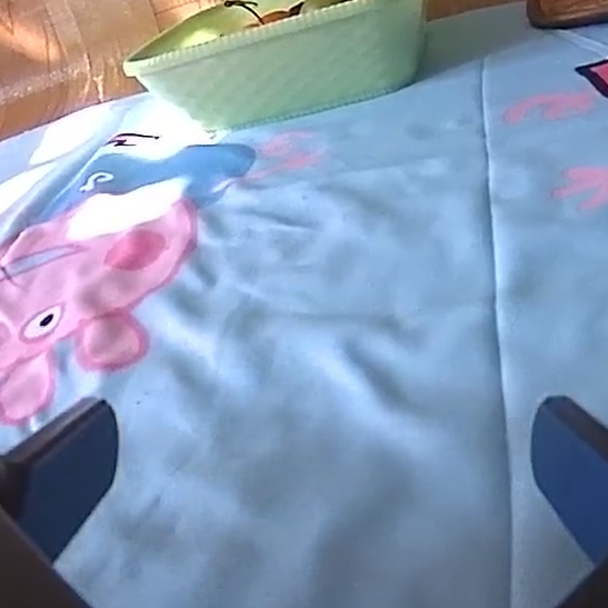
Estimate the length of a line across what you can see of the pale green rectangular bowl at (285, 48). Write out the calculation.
Actual span ≈ 15.4 cm
Opposite edges: (148, 91), (426, 11)
Span in pixels = √((426 − 148)² + (91 − 11)²) = 289 px
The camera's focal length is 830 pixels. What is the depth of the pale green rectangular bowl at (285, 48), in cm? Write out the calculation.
Distance from the camera = focal length × actual span ÷ span in pixels = 830 × 15.4 ÷ 289 = 44.2 cm
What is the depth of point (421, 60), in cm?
44.2
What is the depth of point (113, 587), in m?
0.18
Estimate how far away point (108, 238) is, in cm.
36.9
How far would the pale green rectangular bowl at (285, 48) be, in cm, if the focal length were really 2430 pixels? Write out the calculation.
Distance from the camera = focal length × actual span ÷ span in pixels = 2430 × 15.4 ÷ 289 = 129.5 cm
